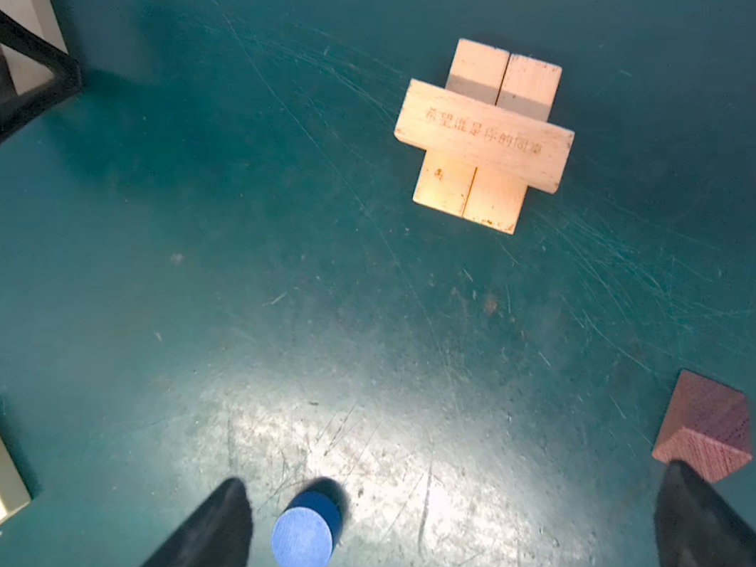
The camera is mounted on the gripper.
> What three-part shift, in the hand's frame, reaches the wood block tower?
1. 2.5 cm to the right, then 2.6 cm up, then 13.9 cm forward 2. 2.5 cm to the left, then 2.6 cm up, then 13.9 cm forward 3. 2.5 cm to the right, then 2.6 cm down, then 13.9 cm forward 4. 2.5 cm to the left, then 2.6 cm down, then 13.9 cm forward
1.
